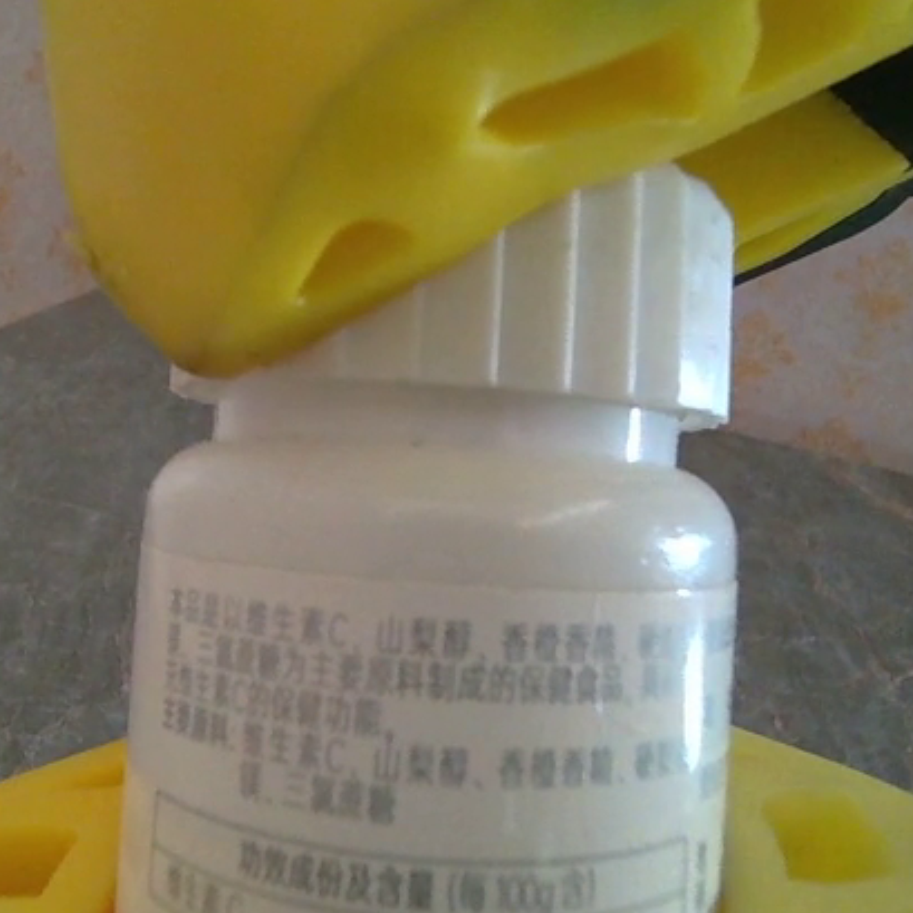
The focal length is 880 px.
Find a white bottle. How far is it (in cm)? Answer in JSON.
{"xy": [429, 688], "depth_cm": 5.0}
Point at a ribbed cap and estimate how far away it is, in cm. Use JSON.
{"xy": [599, 298], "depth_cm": 5.6}
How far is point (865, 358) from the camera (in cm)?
57.1
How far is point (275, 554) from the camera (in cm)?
5.3
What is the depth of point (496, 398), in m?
0.06
